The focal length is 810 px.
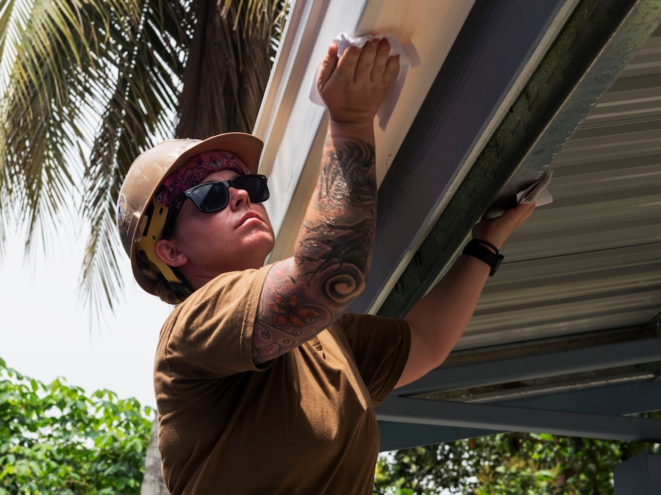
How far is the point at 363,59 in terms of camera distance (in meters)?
1.70

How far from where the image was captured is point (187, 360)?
66.8 inches

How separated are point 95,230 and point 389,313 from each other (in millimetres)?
6485

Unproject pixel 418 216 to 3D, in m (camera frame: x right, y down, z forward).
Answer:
(0.24, -0.08, 2.17)

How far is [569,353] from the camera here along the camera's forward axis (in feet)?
10.8

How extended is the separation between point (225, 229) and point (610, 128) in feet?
3.56

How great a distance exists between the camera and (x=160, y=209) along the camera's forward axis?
2.19m

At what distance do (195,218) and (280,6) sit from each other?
19.7 ft

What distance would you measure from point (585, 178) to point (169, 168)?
123 cm

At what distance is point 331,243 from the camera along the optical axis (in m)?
1.59

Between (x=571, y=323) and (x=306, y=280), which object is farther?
(x=571, y=323)

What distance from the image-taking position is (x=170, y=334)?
69.5 inches

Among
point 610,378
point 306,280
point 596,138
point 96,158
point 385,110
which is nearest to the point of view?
point 306,280

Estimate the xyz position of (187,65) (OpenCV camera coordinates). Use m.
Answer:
(-1.18, -1.50, 6.70)

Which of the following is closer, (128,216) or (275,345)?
(275,345)

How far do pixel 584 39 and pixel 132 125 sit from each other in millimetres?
6805

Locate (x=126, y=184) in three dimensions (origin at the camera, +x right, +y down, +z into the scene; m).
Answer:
(-0.57, -0.18, 2.28)

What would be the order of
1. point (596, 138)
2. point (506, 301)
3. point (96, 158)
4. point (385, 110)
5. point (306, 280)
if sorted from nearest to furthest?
point (306, 280), point (385, 110), point (596, 138), point (506, 301), point (96, 158)

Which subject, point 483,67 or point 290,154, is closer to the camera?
point 483,67

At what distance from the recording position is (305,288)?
157cm

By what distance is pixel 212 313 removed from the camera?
5.43 ft

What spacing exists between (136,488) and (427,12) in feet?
27.3

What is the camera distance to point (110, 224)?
341 inches
